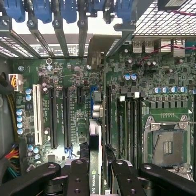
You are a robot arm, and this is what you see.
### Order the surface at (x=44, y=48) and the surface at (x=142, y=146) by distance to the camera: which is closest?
Going with the surface at (x=44, y=48).

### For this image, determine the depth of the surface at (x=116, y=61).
The depth is 24.5cm.

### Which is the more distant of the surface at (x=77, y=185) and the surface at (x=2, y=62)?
Farther: the surface at (x=2, y=62)

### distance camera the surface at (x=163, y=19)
16.4cm, roughly.

